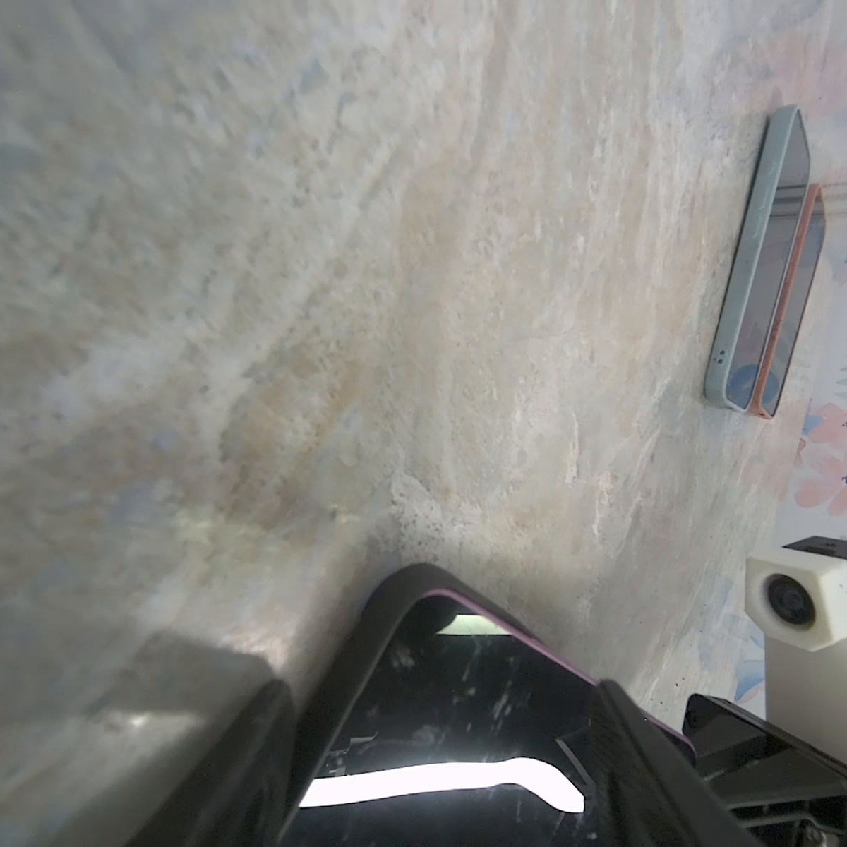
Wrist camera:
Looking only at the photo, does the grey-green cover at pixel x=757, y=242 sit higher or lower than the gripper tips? higher
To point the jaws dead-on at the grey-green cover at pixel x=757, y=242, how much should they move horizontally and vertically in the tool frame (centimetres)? 17 centimetres right and 6 centimetres up
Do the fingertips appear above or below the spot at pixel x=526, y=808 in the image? above
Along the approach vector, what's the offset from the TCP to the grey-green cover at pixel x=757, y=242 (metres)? roughly 0.20 metres
